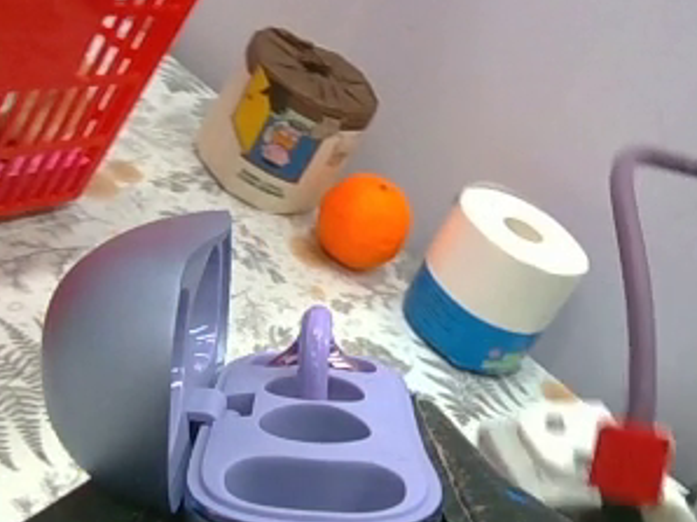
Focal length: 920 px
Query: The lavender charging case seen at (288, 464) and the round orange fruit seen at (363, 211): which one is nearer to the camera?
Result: lavender charging case
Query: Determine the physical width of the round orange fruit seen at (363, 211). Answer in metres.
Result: 0.077
